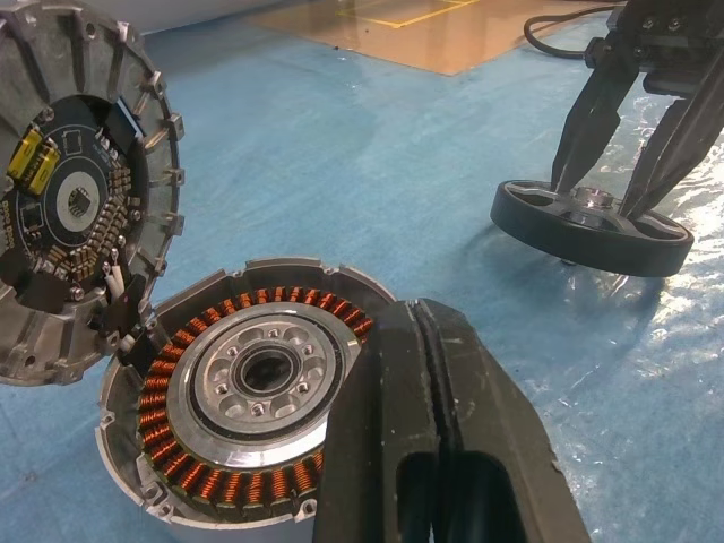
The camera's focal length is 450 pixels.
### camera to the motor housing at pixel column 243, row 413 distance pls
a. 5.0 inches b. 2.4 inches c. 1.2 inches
a

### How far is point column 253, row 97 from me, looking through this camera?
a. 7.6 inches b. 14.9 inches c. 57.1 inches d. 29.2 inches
b

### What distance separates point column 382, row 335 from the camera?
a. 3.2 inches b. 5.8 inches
a

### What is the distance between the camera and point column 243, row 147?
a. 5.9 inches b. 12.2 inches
b

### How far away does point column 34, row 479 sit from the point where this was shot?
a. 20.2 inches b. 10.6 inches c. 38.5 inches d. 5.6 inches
d

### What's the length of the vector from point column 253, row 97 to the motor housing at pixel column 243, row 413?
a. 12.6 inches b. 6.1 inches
a

